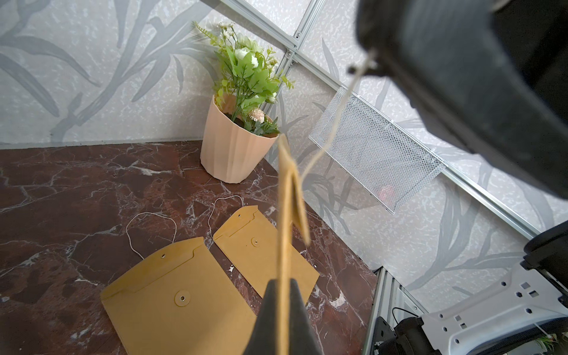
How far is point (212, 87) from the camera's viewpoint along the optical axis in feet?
2.055

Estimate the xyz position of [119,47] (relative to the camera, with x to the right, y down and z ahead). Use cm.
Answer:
(-33.7, -24.9, 40.9)

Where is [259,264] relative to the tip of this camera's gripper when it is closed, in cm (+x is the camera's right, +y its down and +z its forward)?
(-5.4, 13.9, 36.2)

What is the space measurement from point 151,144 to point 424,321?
0.729 m

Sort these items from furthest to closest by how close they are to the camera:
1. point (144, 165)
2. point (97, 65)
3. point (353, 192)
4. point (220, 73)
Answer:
point (353, 192) → point (220, 73) → point (144, 165) → point (97, 65)

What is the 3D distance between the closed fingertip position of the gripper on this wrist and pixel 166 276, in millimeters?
335

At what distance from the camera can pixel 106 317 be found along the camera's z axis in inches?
10.69

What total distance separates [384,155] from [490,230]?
0.338 m

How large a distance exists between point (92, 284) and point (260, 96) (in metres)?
0.480

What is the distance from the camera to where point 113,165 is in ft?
1.439

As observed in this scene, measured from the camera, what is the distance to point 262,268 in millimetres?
455

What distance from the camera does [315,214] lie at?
0.735 meters

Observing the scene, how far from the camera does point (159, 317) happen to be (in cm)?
29.9

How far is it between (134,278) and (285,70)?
0.746 meters

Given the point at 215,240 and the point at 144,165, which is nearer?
the point at 215,240

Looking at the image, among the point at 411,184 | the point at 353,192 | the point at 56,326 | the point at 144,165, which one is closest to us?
the point at 56,326

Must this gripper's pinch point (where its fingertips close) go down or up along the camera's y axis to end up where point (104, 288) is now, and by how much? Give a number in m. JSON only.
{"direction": "down", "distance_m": 0.104}

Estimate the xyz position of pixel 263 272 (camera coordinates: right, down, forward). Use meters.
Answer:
(-0.044, 0.202, 0.449)

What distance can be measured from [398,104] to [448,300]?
0.605m

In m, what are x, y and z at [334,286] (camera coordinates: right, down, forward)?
(0.137, 0.275, 0.532)

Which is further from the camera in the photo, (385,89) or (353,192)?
(353,192)

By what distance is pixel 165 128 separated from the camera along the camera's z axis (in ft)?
1.968

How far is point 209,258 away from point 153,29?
0.474 m

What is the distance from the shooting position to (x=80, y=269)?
292mm

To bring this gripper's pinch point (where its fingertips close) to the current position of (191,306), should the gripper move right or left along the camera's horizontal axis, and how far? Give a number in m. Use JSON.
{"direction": "left", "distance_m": 0.152}

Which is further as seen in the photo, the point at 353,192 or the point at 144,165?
the point at 353,192

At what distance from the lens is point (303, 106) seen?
0.785 m
